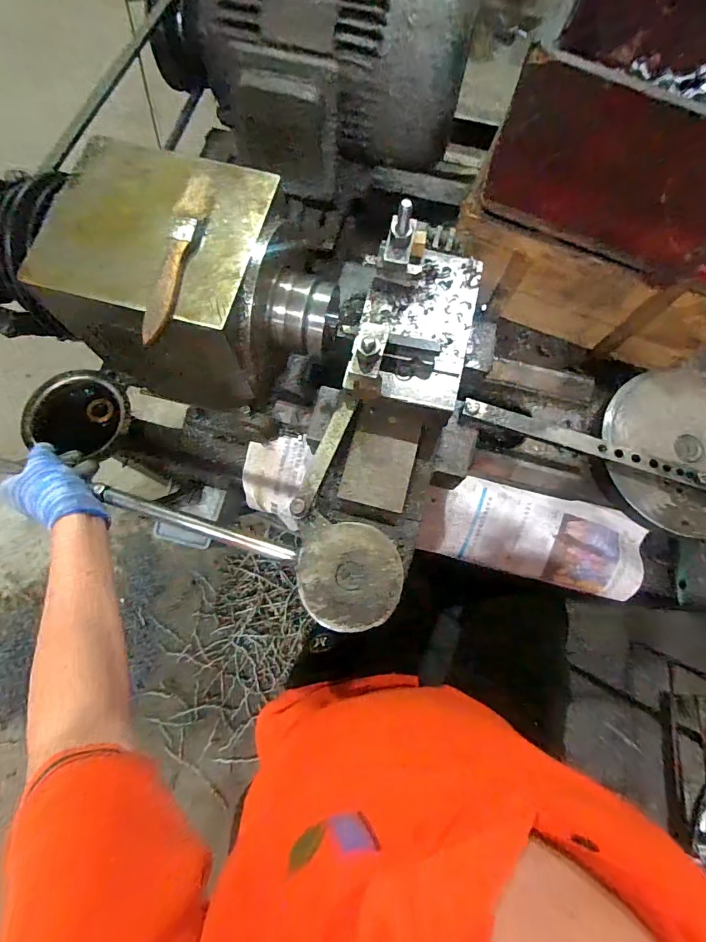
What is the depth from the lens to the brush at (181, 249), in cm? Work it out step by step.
Edge pixels: (204, 174), (150, 345)
Actual span parallel to the image plane ≈ 14.0 cm
Span in pixels = √((204 − 150)² + (345 − 174)²) = 179 px
Focal length ≈ 430 px
Distance = focal length × actual span / span in pixels = 430 × 14.0 / 179 = 33.6 cm
